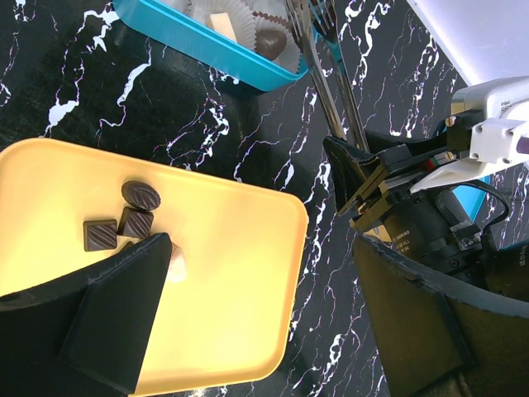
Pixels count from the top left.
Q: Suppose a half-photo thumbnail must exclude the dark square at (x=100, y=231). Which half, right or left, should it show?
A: right
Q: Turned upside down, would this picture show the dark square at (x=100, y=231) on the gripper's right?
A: yes
